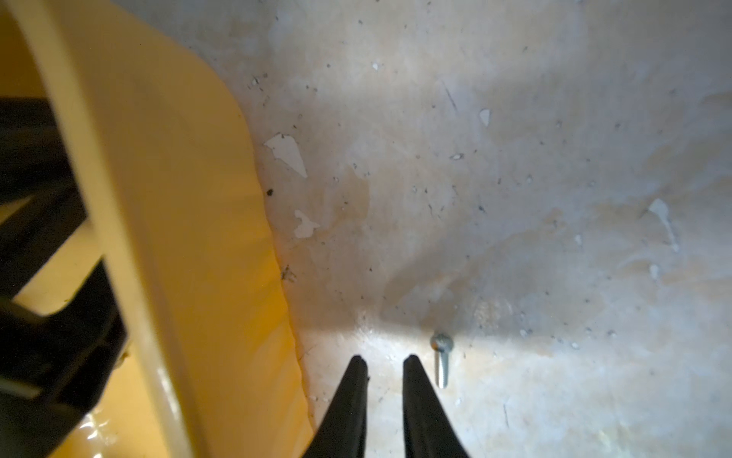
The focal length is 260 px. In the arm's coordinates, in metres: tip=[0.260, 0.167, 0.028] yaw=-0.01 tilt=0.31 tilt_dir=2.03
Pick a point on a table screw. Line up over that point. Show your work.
Table screw: pixel (441, 361)
Going straight down, the gripper lands at: (378, 337)
Error right in the picture ~ 0.028 m
Error up in the picture ~ -0.009 m
Picture right, in the arm's axes = (cos(yaw), sin(yaw)) = (cos(-0.01), sin(-0.01)) = (1.000, -0.010)
Picture up, in the arm's axes = (-sin(yaw), cos(yaw)) = (0.010, 1.000)
Move = error right * picture right + error up * picture up = 0.028 * (1.000, -0.010) + (-0.009) * (0.010, 1.000) = (0.028, -0.009) m
Goal = tip + move = (0.260, 0.167) + (0.028, -0.009) = (0.288, 0.158) m
Length of the move = sqrt(0.028**2 + (-0.009)**2) = 0.029 m
Lined up to begin with (within 0.02 m)? 0.029 >= 0.02, so no
